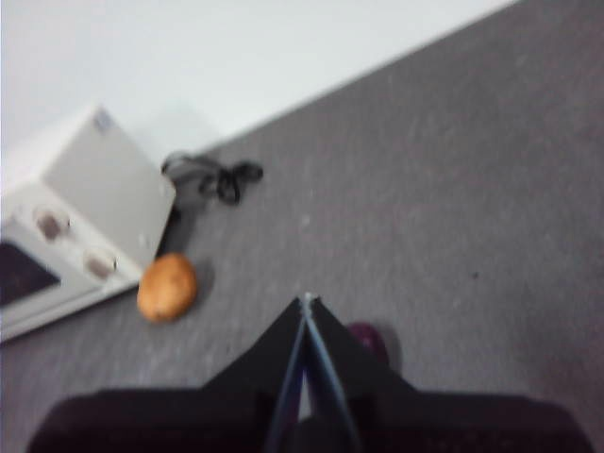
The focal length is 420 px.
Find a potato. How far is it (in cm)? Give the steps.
Location: (168, 288)
Opposite edges: (167, 254), (167, 321)
Size in pixels = 321 − 254 = 67 px
Physical size ≈ 8.0 cm
Distance = focal length × physical size / size in pixels = 420 × 8.0 / 67 = 50.1 cm
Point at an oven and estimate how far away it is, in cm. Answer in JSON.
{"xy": [76, 217], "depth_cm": 47.7}
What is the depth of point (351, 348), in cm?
9.6
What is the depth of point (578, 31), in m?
0.554
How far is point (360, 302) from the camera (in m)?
0.397
